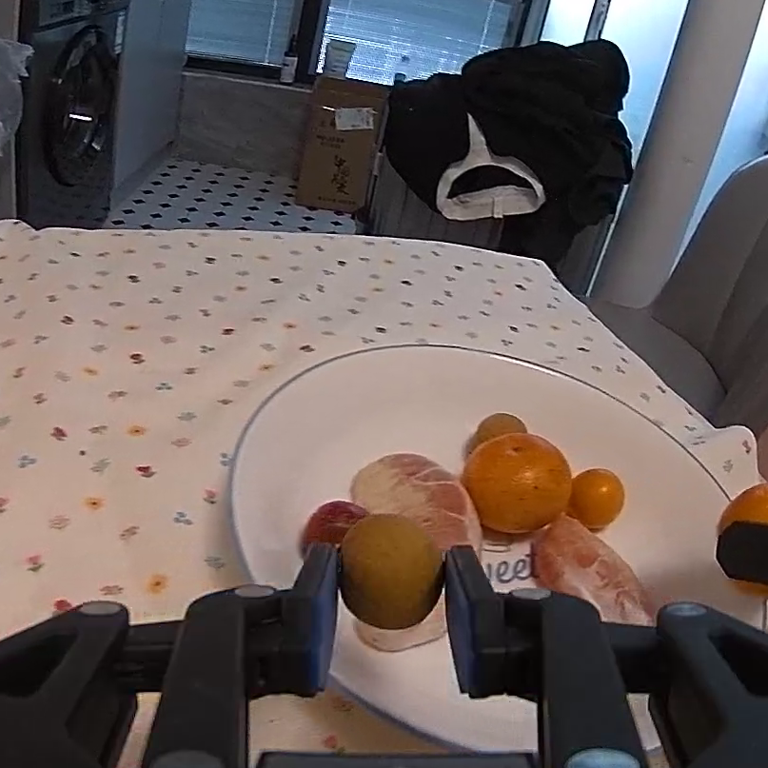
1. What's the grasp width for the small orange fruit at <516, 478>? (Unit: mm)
41 mm
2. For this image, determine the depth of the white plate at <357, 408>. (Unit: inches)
12 in
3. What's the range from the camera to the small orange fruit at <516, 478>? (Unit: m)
0.27 m
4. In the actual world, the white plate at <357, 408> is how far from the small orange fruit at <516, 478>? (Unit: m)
0.07 m
